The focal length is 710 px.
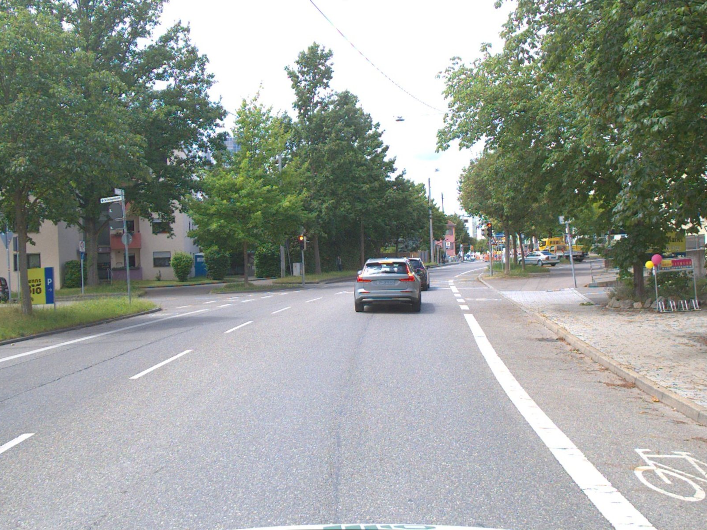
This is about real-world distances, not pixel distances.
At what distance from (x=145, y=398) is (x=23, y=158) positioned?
11301mm

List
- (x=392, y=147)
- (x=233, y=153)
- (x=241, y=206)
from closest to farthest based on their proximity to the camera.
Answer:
(x=241, y=206) < (x=233, y=153) < (x=392, y=147)

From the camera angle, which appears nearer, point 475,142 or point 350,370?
point 350,370

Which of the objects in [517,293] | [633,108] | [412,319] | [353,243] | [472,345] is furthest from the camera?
[353,243]

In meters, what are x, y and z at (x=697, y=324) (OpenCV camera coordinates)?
(7.11, 1.17, 14.86)

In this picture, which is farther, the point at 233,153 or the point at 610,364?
the point at 233,153

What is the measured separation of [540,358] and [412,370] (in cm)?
259

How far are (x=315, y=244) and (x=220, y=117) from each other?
1350 centimetres

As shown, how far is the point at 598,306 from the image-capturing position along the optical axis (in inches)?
805

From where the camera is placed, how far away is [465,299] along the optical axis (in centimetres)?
2479

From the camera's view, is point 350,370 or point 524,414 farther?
point 350,370

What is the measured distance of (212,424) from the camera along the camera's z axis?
6.57 meters

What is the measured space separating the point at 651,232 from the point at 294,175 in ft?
97.4

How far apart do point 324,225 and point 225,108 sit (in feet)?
46.9

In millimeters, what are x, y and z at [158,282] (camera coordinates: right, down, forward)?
(-15551, 1362, 56695)

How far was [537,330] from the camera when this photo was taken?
15.5m

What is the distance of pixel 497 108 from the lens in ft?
59.7

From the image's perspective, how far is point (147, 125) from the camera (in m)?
41.7

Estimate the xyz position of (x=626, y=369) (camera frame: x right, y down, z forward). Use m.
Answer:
(3.72, 1.36, 9.79)

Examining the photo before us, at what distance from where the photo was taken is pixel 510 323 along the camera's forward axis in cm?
1693

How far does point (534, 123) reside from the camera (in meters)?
20.5

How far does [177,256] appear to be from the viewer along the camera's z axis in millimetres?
57385

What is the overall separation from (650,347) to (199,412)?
314 inches
